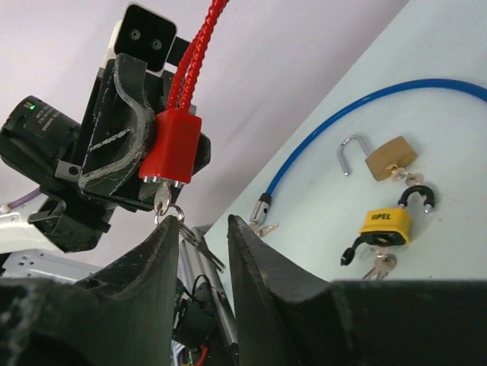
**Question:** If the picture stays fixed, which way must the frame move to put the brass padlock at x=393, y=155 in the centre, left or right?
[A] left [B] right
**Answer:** B

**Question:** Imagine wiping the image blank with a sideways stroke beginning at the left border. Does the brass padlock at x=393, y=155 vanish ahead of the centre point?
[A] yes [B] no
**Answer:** B

